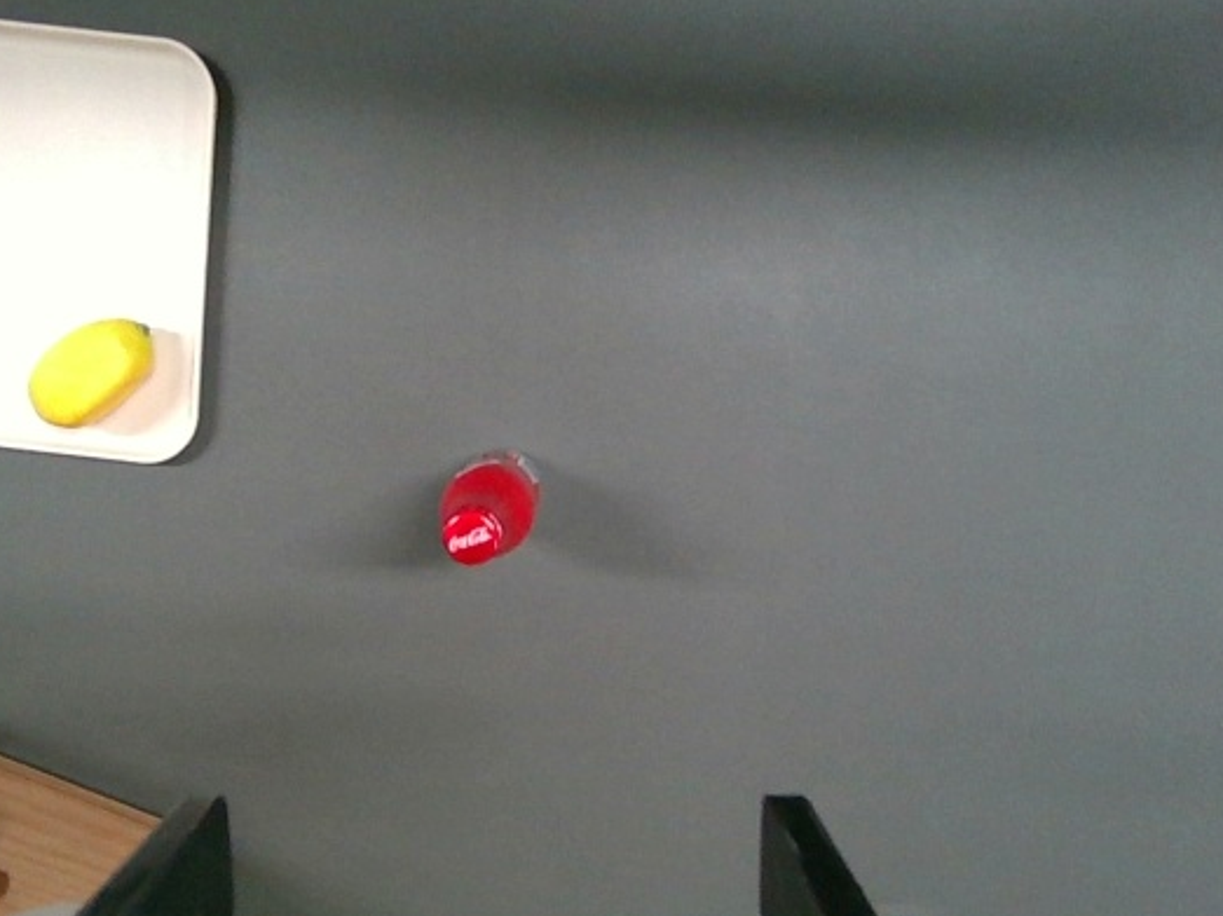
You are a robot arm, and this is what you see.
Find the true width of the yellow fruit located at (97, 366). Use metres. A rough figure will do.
0.05 m

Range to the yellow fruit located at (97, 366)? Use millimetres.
547 mm

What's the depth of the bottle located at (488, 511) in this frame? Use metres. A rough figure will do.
0.43 m

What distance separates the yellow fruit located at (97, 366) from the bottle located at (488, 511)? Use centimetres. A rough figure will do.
29 cm

